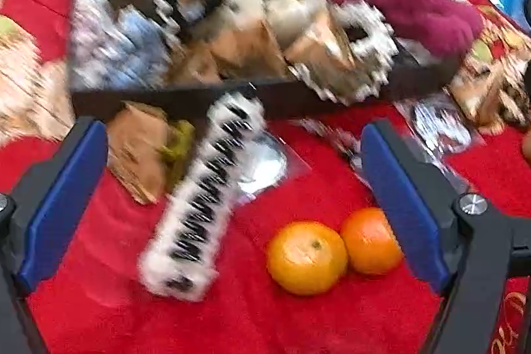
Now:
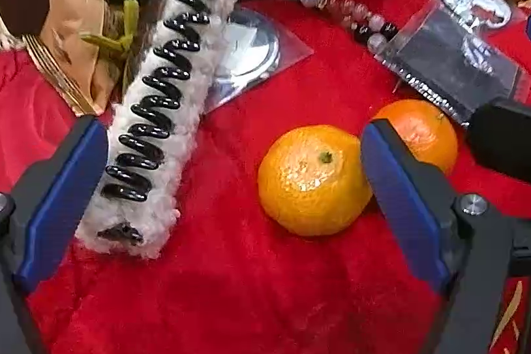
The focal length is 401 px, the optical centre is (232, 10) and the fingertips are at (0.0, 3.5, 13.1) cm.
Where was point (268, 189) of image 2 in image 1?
[274, 262]
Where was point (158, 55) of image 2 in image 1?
[208, 167]
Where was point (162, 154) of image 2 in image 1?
[207, 233]
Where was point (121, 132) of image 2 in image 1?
[179, 216]
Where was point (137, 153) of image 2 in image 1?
[192, 231]
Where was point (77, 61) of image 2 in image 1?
[141, 162]
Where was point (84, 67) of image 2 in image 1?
[145, 167]
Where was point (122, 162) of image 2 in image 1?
[181, 236]
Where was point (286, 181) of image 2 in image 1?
[287, 257]
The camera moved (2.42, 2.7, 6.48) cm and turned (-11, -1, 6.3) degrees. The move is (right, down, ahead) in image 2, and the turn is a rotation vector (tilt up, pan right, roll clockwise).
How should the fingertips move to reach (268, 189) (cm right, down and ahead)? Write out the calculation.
In image 1: (274, 262)
Lens distortion: too large to triangulate
Depth ≈ 11.9 cm
Right of the camera ≈ 1.2 cm
Down from the camera ≈ 5.7 cm
Offset = (right, down, depth) − fingertips = (1.2, 5.7, 11.9) − (0.0, 3.5, 13.1) = (1.2, 2.2, -1.2) cm
Would the fingertips close on that exact spot? no
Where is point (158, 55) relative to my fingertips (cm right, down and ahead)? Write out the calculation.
In image 1: (208, 167)
Lens distortion: small
Corrected for the turn = (208, 167) rotated by (11, 1, -6.3) degrees = (228, 85)
Parallax in x = 228 − 158 = 70 px
Pixels from centre = 228 − 232 = -4 px
Depth = (focal length × move right − pixels from centre × move ahead) ÷ parallax = (401 × 2.42 − (-4) × 6.48) ÷ 70 = (970.42 − (-25.92)) ÷ 70 = 996.34 ÷ 70 = 14.2 cm
Right of the camera = (x − centre x) × depth ÷ focal length = (158 − 232) × 14.2 ÷ 401 = -2.6 cm
Down from the camera = (y − centre y) × depth ÷ focal length = (55 − 10) × 14.2 ÷ 401 = 1.6 cm
Offset = (right, down, depth) − fingertips = (-2.6, 1.6, 14.2) − (0.0, 3.5, 13.1) = (-2.6, -1.9, 1.1) cm
Would the fingertips close on that exact spot? no
